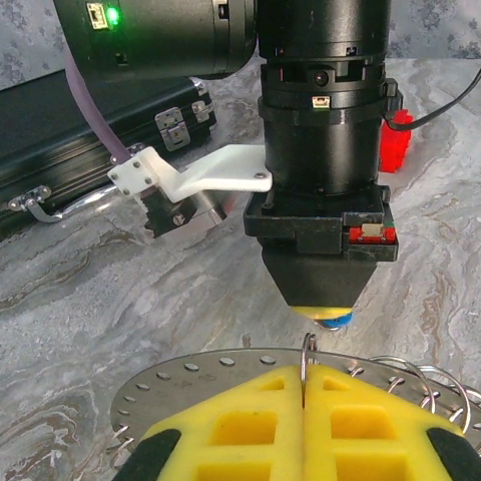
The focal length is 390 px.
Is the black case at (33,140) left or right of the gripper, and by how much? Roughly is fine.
Roughly 242 mm left.
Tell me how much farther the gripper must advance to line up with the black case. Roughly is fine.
285 mm ahead.
